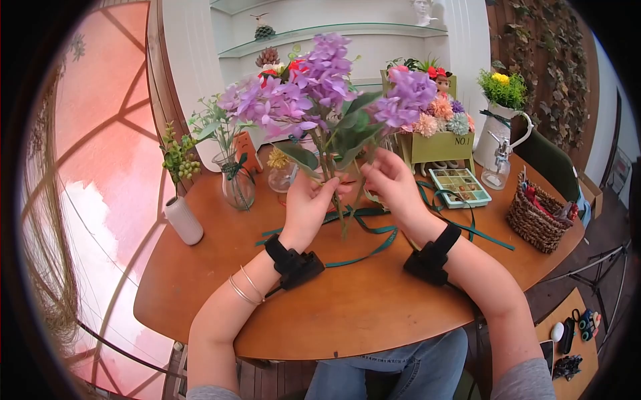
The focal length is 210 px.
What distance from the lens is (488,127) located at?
0.441 m

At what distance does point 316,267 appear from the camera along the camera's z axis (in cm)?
29.9

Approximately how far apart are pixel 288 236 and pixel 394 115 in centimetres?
20.1

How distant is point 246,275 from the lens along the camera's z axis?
226 millimetres

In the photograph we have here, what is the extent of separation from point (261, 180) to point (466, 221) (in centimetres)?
55.5

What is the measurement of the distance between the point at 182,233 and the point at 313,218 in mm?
311

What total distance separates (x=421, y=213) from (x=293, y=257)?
16.7cm

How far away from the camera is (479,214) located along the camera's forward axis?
0.371 meters

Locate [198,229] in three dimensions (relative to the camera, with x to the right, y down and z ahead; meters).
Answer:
(-0.303, 0.048, 0.383)

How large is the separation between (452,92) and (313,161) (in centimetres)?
47.3

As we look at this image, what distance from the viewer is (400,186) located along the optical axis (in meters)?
0.248

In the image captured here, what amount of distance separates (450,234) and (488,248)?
171 mm

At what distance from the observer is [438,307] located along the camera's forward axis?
24.5cm

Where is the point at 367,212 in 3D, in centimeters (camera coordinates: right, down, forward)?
(6.8, 0.9, 41.7)

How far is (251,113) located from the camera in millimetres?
194

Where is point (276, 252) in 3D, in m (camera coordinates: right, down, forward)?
(-0.071, 0.054, 0.240)

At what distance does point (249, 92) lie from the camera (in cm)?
18.1

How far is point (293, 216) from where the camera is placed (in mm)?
249
